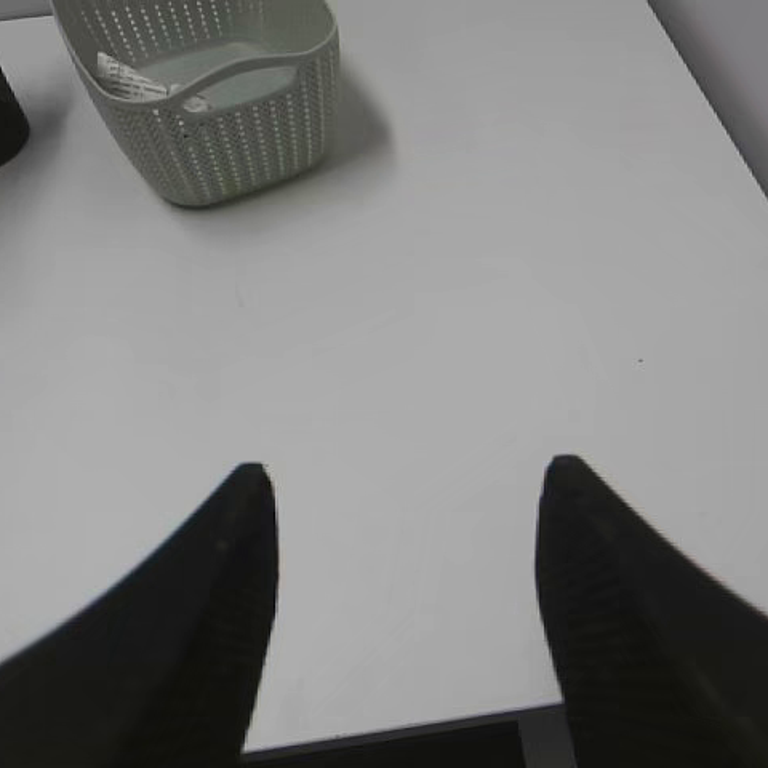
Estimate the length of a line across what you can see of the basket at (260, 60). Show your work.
Actual size: about 13.8 cm
Edge pixels: (95, 103), (336, 103)
Size in the image = 336 - 95 = 241 px
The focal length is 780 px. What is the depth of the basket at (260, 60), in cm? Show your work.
Depth = focal length * actual size / size in the image = 780 * 13.8 / 241 = 44.7 cm
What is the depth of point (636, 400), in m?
0.40
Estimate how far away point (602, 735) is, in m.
0.09
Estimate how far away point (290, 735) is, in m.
0.31
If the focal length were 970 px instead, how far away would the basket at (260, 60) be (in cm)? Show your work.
Depth = focal length * actual size / size in the image = 970 * 13.8 / 241 = 55.5 cm
